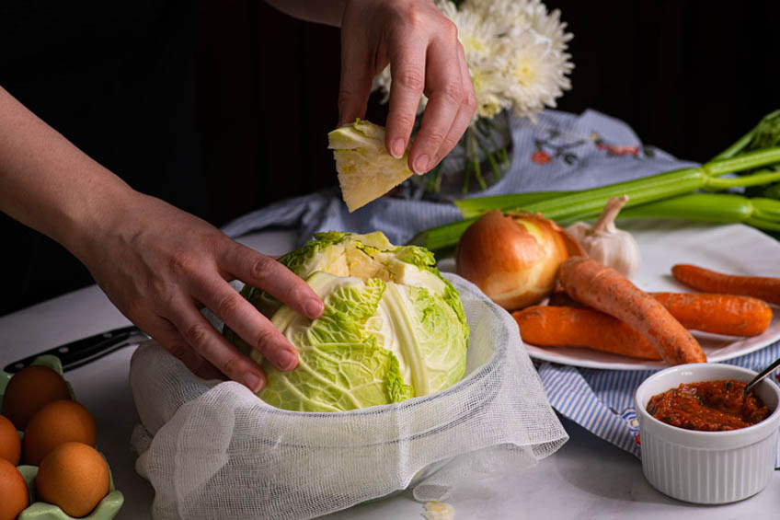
What's the yellow onion's width? Use a full sentence.
The yellow onion is roughly 7.9 cm across.
Give an estimate of the overall length of the carrot located at <705, 312>. Use a full sentence.
The estimate for the length of the carrot located at <705, 312> is 17.3 cm.
Is the cabbage located at <365, 326>'s width under 7 cm?
no
Work out how far the cabbage located at <365, 326> is from the brown egg located at <73, 479>. Use a full sentence.
In the real scene, the cabbage located at <365, 326> and the brown egg located at <73, 479> are separated by 19.7 cm, point to point.
Of the cabbage located at <365, 326> and the carrot located at <705, 312>, which lies nearer to the camera? Use a full sentence.
Between the cabbage located at <365, 326> and the carrot located at <705, 312>, the one closer to the camera is the cabbage.
Is the brown egg located at <73, 479>'s width under 8 cm?
yes
